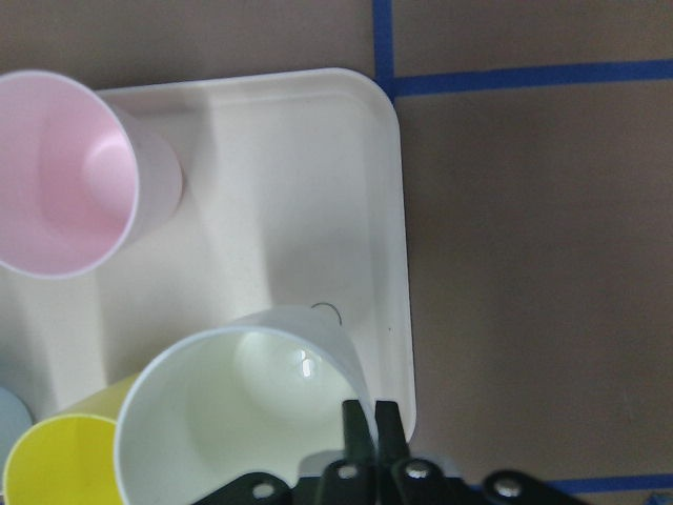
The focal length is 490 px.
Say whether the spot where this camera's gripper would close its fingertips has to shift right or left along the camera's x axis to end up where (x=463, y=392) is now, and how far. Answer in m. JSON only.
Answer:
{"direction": "right", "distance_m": 0.061}

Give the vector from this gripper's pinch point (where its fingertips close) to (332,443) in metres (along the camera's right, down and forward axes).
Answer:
(-0.015, 0.024, 0.049)

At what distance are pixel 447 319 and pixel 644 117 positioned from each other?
0.500ft

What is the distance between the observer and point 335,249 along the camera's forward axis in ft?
0.903

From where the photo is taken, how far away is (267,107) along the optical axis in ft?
0.863

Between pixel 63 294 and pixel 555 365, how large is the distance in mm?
289

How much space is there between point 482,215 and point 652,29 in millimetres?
129

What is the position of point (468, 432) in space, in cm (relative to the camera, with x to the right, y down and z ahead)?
(7.8, 10.8, 29.5)

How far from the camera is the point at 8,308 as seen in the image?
0.926ft

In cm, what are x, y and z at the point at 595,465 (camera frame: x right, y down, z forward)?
(15.7, 12.9, 29.7)

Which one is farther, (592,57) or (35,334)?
(35,334)

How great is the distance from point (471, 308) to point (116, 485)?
0.217 metres

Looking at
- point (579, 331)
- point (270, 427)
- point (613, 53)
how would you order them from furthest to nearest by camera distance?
point (579, 331) → point (613, 53) → point (270, 427)

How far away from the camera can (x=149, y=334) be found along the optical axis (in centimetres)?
28.5

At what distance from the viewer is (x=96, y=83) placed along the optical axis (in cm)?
26.5

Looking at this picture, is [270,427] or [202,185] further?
[202,185]

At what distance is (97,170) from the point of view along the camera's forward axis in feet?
0.872

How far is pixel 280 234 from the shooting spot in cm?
27.5

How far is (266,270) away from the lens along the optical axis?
0.913 feet

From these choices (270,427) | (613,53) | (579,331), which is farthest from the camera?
(579,331)

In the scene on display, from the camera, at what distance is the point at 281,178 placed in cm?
26.9

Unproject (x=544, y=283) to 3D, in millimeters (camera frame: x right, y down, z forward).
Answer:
(117, 17, 278)

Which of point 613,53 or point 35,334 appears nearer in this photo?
point 613,53

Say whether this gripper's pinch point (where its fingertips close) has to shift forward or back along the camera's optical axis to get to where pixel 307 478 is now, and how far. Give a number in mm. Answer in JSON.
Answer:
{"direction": "back", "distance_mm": 42}

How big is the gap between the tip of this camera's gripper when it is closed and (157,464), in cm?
7.4

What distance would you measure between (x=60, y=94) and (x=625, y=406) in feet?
1.106

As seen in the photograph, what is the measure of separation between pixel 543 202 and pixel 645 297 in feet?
0.269
